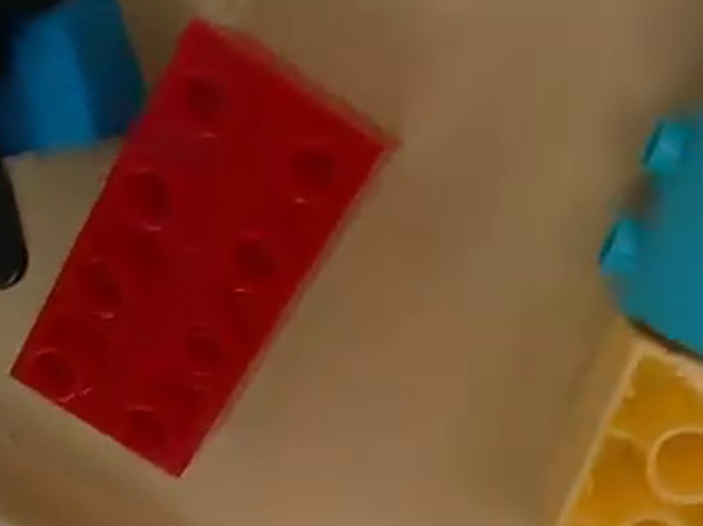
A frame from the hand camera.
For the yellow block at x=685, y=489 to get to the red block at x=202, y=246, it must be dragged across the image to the left.
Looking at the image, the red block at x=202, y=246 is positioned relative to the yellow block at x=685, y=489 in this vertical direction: up.
